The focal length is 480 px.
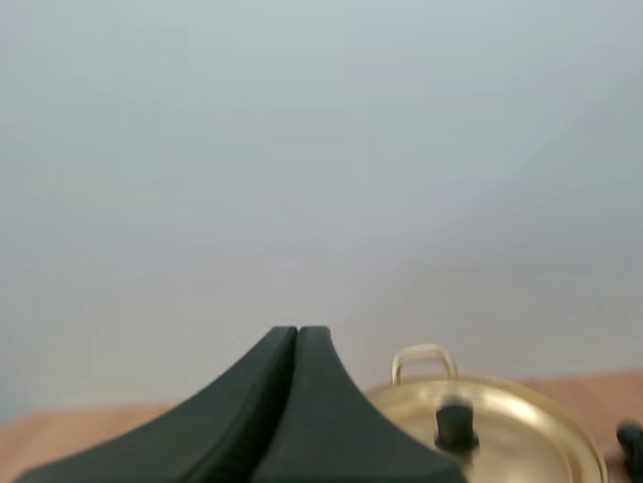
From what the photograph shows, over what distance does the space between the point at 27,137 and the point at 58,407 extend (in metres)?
0.290

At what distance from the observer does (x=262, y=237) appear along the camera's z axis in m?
0.482

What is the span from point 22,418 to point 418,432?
44.5 cm

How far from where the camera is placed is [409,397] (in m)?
0.360

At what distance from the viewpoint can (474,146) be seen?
0.448 m

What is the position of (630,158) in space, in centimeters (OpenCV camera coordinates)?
(30.2, -8.1, 44.2)

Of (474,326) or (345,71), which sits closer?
(345,71)

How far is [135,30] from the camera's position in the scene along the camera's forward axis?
1.442 ft

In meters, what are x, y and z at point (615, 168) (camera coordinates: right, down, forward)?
(0.289, -0.072, 0.445)

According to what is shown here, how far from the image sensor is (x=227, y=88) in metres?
0.448

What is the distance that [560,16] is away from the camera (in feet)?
1.364

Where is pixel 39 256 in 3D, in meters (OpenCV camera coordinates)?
(-0.284, 0.015, 0.499)

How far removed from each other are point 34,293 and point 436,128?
0.440m

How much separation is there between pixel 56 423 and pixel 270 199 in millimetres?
323

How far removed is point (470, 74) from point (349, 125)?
122mm

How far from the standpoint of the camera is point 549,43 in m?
0.422

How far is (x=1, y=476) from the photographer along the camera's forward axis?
0.438 m

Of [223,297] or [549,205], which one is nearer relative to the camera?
[549,205]

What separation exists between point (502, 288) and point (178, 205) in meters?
0.338

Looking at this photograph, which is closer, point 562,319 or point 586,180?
point 586,180

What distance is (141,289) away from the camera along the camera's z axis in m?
0.503
